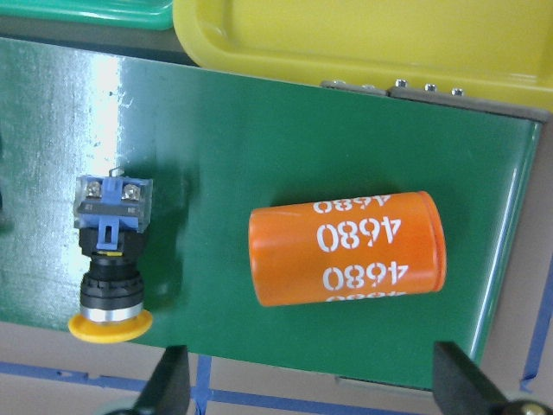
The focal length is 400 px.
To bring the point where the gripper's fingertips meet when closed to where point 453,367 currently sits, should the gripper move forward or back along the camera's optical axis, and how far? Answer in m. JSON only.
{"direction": "back", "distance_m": 0.033}

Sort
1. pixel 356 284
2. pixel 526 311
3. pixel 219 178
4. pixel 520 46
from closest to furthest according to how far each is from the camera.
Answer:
pixel 356 284, pixel 219 178, pixel 520 46, pixel 526 311

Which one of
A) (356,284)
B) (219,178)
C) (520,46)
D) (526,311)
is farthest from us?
(526,311)

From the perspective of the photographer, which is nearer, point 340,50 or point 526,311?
point 340,50

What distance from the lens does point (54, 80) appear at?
0.200 meters

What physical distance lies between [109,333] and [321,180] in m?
0.125

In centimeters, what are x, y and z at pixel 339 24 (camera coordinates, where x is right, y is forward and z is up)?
(3.6, 25.3, 11.4)

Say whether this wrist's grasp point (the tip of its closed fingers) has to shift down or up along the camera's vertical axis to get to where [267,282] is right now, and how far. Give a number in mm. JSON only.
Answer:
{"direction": "up", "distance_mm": 25}

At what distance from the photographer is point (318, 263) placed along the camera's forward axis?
0.588 feet

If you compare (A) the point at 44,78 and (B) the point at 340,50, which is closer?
(A) the point at 44,78

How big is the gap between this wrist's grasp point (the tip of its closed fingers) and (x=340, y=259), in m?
0.043

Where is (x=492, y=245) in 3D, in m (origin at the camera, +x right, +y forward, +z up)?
(0.110, 0.208, -0.021)

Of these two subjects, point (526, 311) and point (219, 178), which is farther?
point (526, 311)

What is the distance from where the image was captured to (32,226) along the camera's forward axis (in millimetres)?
216

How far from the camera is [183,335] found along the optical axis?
0.220 m

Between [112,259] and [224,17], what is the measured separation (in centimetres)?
16.2

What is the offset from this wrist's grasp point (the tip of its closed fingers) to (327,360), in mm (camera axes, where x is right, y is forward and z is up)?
(14, 60, -26)

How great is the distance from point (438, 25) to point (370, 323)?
18.8 cm

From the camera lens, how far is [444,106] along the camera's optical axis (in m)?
0.195

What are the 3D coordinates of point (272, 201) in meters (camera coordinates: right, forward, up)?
(-0.005, 0.207, 0.002)

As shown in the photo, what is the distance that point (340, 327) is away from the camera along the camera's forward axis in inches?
8.54

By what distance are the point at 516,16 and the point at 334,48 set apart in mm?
115

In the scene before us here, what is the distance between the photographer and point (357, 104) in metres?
0.196

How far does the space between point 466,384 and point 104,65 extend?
20.3cm

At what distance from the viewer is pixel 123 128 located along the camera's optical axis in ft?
0.666

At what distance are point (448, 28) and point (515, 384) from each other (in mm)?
257

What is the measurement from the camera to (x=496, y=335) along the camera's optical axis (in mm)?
289
